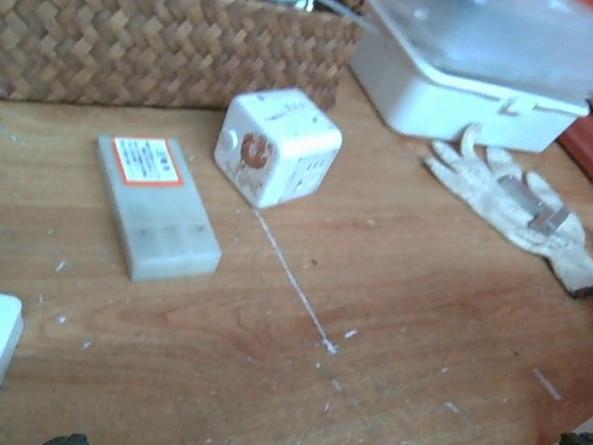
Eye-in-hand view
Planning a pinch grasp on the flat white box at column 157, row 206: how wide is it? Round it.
~0.05m.

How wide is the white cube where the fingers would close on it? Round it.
~0.08m.

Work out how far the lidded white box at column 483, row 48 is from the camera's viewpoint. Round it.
~0.42m.

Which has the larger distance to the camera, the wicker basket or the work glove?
The work glove.

